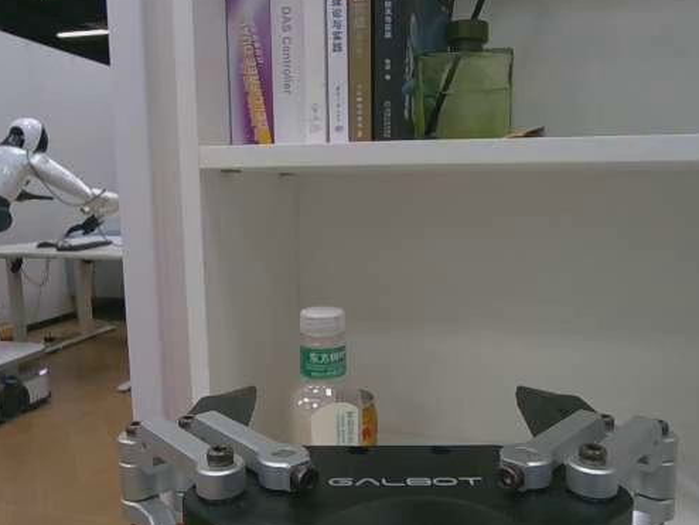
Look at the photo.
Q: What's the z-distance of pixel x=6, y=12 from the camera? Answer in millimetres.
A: That's 4687mm.
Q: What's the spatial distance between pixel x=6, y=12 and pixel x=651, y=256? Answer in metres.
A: Roughly 5.592m in a straight line.
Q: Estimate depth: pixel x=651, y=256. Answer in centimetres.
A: I'd estimate 60.7cm.
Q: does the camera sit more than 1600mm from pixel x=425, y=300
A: no
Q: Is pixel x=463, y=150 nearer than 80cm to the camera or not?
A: yes
